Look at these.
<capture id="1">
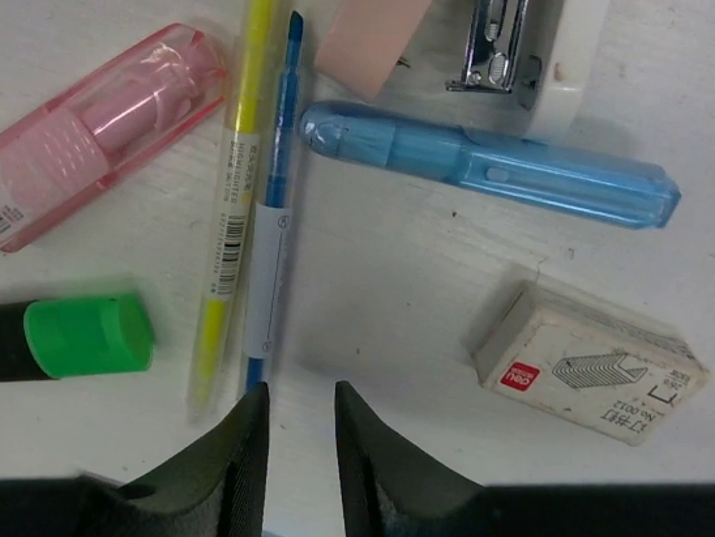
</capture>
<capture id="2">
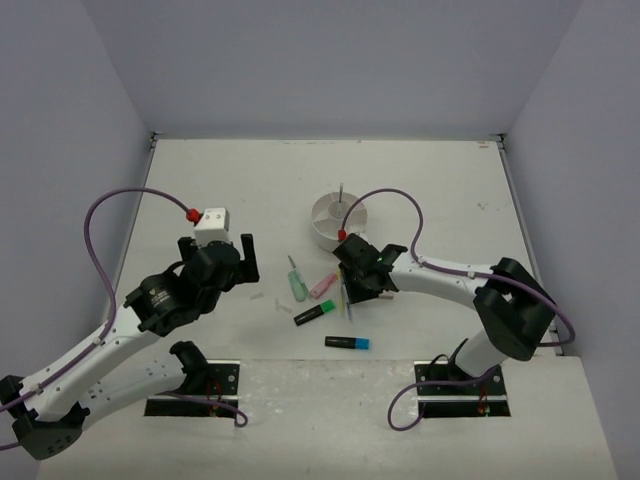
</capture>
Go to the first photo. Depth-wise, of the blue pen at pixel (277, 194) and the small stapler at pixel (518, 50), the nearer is the small stapler.
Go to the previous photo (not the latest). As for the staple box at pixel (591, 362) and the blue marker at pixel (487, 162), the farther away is the staple box.
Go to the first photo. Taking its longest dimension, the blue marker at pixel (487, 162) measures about 84 mm.
